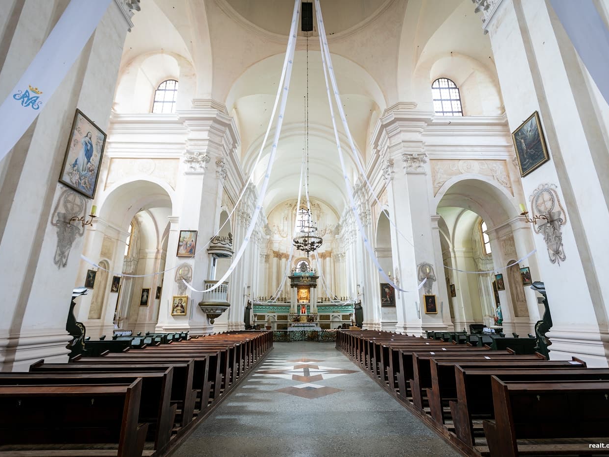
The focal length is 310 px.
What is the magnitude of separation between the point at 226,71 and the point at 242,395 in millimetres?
10201

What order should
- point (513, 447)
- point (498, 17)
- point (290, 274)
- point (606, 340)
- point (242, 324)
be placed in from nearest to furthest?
point (513, 447)
point (606, 340)
point (498, 17)
point (242, 324)
point (290, 274)

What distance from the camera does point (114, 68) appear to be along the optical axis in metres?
4.32

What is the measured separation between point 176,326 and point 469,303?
41.4ft

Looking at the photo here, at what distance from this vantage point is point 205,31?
1003 cm

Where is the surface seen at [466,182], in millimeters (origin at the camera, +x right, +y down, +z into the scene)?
(5414, -1528, 10327)

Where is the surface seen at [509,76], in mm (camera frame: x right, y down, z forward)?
(2874, -2131, 4338)

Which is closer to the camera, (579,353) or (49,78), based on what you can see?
(49,78)

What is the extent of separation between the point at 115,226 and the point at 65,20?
9558mm

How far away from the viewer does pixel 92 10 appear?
2.54m

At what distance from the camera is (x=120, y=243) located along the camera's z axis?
35.9 ft

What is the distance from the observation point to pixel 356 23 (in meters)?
10.6

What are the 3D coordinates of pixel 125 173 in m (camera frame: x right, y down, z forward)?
(-5.84, -1.80, 10.27)

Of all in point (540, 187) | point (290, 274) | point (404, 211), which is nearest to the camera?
point (540, 187)

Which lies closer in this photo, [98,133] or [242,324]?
[98,133]

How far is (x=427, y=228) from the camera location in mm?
9183

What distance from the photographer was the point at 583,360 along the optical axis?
2.97 meters

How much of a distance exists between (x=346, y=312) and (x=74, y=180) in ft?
60.5

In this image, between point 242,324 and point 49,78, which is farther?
point 242,324

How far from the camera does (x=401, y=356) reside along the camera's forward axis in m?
3.78

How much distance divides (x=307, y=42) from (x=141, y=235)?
11680mm

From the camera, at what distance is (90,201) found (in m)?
3.91

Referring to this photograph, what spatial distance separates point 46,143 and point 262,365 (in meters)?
5.96
